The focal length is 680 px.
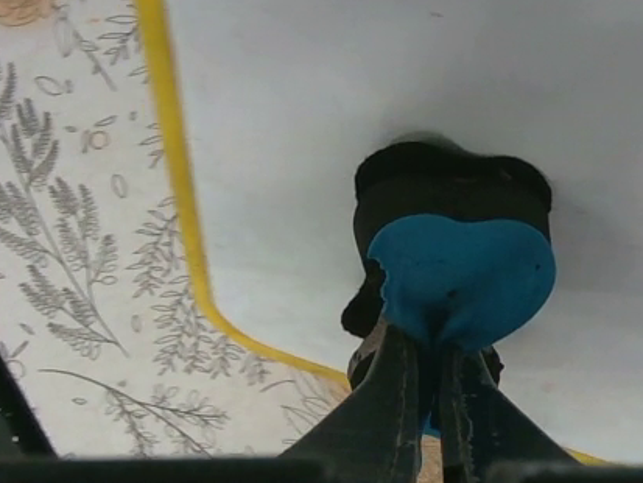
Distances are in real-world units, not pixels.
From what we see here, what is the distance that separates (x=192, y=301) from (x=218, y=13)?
0.440ft

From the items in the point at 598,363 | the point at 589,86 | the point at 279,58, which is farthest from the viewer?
the point at 598,363

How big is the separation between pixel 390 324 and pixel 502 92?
0.047 m

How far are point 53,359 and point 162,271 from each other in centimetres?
4.8

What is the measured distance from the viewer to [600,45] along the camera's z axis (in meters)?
0.102

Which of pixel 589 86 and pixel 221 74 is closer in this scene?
pixel 589 86

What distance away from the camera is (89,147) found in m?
0.242

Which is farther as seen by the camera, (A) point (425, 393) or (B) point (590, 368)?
(B) point (590, 368)

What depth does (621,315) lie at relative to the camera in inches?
5.91

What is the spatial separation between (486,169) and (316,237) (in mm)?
54

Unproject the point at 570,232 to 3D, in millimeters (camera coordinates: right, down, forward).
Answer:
(51, -2, 134)

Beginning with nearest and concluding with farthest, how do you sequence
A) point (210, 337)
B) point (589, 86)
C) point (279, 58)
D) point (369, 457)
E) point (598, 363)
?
point (369, 457) < point (589, 86) < point (279, 58) < point (598, 363) < point (210, 337)

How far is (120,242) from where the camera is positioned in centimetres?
24.3

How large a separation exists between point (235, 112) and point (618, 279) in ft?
0.294

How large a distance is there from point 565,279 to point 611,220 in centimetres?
2.2

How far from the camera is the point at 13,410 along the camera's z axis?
250 mm

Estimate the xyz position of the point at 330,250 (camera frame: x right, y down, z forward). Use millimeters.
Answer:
(3, 2, 170)

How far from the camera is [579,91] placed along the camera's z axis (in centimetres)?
10.9

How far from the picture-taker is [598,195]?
0.124 metres

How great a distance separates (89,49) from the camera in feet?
0.789

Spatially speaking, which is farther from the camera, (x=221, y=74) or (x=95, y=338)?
(x=95, y=338)

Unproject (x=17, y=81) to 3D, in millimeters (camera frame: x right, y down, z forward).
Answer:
(-98, -52, 243)

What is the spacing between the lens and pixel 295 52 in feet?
0.417
